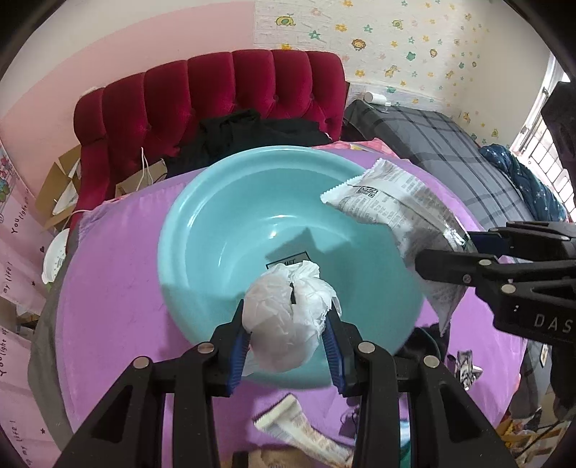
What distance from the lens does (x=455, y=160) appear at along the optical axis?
0.940 m

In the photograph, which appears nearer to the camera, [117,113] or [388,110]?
[117,113]

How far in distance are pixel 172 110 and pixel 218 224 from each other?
2.406 feet

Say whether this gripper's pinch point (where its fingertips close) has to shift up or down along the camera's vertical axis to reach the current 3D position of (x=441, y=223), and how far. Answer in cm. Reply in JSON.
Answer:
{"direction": "up", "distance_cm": 5.0}

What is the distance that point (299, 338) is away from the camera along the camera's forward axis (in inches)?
3.53

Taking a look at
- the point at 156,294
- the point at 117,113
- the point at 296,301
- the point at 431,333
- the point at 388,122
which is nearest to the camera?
the point at 296,301

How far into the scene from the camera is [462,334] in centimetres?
24.4

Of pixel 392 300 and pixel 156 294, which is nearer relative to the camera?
pixel 392 300

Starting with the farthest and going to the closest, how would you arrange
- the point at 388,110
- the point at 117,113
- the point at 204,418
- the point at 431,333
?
the point at 388,110 → the point at 117,113 → the point at 431,333 → the point at 204,418

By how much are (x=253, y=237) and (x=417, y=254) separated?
0.709 ft

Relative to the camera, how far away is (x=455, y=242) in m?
0.107

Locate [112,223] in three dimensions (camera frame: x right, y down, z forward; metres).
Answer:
(-0.281, -0.042, 0.283)

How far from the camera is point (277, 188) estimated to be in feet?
0.958

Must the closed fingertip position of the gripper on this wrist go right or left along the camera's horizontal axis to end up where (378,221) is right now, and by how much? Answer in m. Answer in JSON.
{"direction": "right", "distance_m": 0.055}

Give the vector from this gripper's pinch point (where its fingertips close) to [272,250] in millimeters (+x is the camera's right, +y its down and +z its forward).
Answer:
(-15, -32, 163)

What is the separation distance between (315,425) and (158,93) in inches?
40.43

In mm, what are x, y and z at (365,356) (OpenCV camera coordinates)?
(30, 40, 71)

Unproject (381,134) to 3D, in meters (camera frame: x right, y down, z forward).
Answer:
(0.500, -0.583, 0.942)

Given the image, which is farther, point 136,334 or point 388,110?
point 388,110

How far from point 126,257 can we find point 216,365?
0.280m

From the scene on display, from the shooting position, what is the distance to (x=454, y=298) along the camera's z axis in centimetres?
10.7

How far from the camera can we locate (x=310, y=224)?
12.43 inches

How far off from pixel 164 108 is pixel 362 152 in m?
0.744

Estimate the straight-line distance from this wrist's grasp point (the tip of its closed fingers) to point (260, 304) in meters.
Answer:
0.037

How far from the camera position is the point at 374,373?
6.2 centimetres

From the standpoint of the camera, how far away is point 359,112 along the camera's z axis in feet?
3.368

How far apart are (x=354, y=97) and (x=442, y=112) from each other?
1.025 metres
